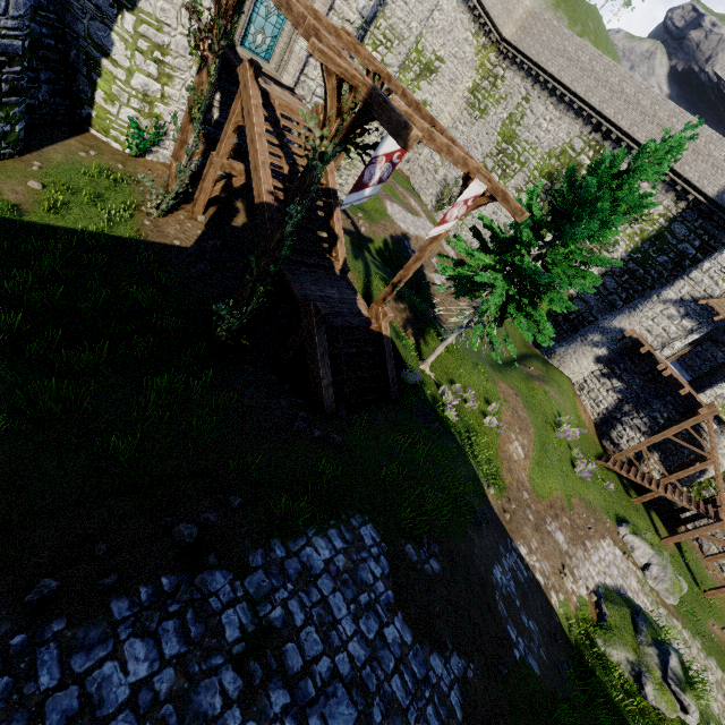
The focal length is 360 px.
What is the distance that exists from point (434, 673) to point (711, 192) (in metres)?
31.7

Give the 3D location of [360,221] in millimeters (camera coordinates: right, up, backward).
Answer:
(-104, 8669, -22281)

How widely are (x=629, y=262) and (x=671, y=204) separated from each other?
422cm

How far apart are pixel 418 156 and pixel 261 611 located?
135 ft

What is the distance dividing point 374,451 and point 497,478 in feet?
26.1

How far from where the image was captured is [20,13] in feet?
28.8

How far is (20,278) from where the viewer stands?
879 cm

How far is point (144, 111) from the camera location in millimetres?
13477

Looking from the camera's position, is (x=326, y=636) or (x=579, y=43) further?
(x=579, y=43)

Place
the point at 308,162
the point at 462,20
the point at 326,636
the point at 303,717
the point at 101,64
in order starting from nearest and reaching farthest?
the point at 303,717
the point at 326,636
the point at 308,162
the point at 101,64
the point at 462,20

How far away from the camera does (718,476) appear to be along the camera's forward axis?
21.1 metres

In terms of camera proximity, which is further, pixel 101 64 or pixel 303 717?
pixel 101 64

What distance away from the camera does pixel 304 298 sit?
430 inches

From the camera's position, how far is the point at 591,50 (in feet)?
88.1

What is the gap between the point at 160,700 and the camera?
12.2ft

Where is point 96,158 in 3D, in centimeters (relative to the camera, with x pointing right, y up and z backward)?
(-961, 739, -1311)

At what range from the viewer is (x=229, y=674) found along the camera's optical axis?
13.6ft

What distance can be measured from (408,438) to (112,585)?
7733mm

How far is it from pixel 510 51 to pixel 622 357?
2714 centimetres

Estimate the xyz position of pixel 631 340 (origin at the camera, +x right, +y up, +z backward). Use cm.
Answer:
(1829, 150, -2464)

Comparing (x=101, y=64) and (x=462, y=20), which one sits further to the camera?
(x=462, y=20)

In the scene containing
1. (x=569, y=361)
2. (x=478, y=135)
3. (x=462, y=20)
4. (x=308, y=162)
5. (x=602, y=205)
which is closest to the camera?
(x=308, y=162)

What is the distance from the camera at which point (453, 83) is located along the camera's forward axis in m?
32.8
